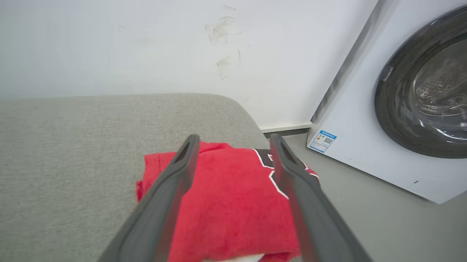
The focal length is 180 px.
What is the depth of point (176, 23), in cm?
43.4
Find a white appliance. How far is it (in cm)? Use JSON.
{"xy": [389, 121], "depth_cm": 60.9}
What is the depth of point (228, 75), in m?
0.57
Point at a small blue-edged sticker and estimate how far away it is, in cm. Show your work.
Pixel: (325, 138)
Endpoints: (315, 150), (329, 133)
Apparent size = sqrt((329 - 315)^2 + (150 - 133)^2) = 22 px
True size: about 10.2 cm
Distance = focal length * true size / apparent size = 180 * 10.2 / 22 = 83.5 cm
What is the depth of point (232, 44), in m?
0.51
